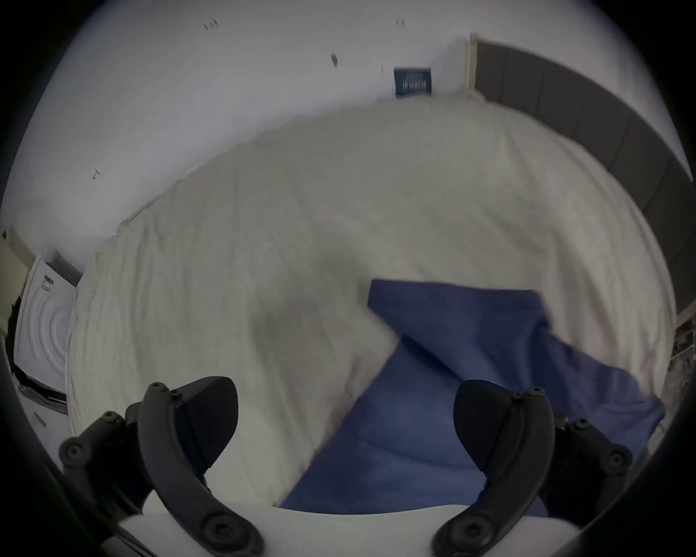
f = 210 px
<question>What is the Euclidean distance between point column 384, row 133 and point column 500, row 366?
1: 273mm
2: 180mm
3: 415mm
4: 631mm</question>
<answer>3</answer>
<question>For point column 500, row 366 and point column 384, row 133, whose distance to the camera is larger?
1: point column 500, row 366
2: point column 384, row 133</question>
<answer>2</answer>
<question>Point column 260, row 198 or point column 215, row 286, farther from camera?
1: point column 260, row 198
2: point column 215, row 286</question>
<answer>1</answer>
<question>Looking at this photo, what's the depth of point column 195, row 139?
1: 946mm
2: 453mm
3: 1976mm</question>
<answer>2</answer>
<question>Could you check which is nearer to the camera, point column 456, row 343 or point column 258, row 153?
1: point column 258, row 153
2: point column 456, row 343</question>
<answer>2</answer>
